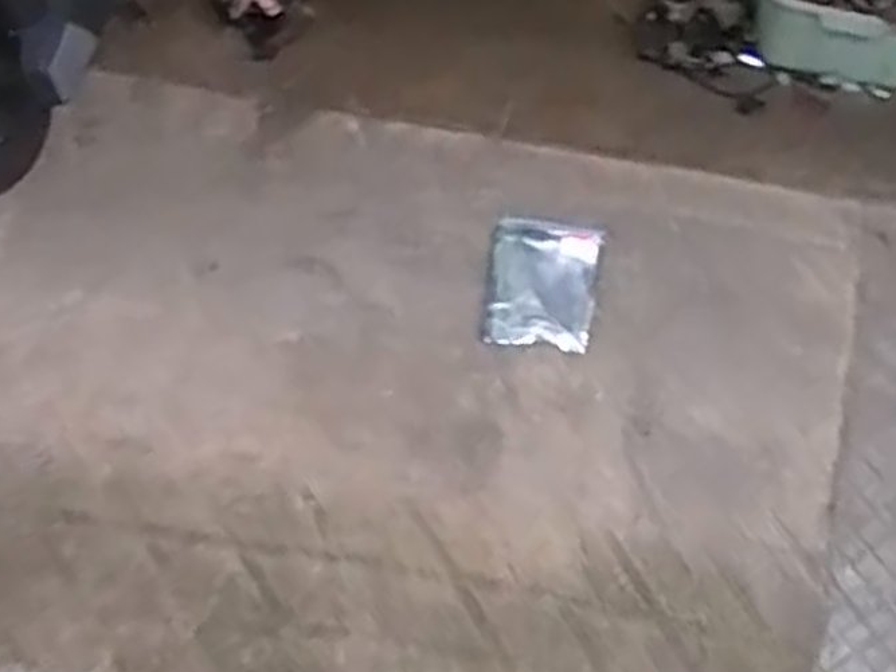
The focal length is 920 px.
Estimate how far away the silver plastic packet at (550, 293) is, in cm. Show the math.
Edge pixels: (549, 220), (534, 345)
Real size ~ 20.7 cm
Apparent size = sqrt((549 - 534)**2 + (345 - 220)**2) = 126 px
Depth = focal length * real size / apparent size = 920 * 20.7 / 126 = 151.1 cm
